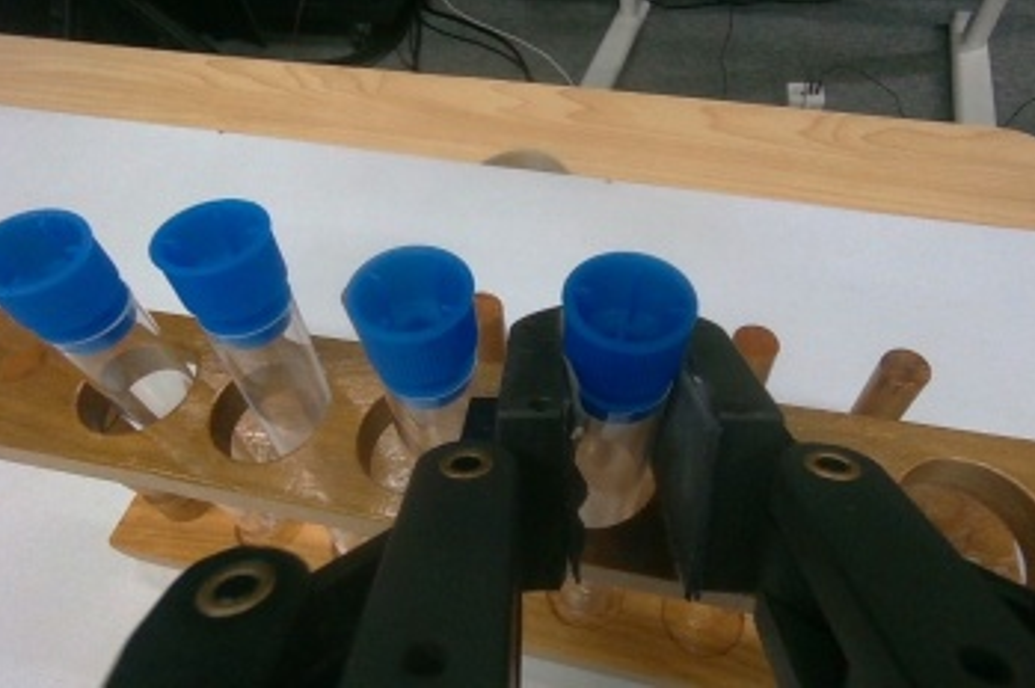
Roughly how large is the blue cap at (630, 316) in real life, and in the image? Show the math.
True span ≈ 2.1 cm
Edge pixels: (630, 253), (630, 413)
Apparent span = 413 - 253 = 160 px
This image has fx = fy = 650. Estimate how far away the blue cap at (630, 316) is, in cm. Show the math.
Distance from the camera = focal length × true span / apparent span = 650 × 2.1 / 160 = 8.5 cm
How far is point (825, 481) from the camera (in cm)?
6.6
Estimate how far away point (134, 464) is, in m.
0.116
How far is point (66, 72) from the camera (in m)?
0.414
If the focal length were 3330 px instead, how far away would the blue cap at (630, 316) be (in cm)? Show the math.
Distance from the camera = focal length × true span / apparent span = 3330 × 2.1 / 160 = 43.7 cm
